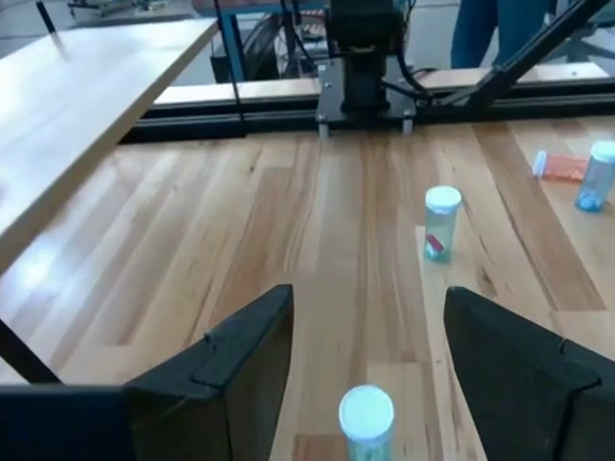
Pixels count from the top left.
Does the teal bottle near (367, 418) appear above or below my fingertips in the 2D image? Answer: below
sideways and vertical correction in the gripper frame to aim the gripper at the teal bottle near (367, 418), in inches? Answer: right by 0.1 / down by 3.6
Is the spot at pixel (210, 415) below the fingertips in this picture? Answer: yes
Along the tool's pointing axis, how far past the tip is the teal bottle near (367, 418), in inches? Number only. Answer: 2.2
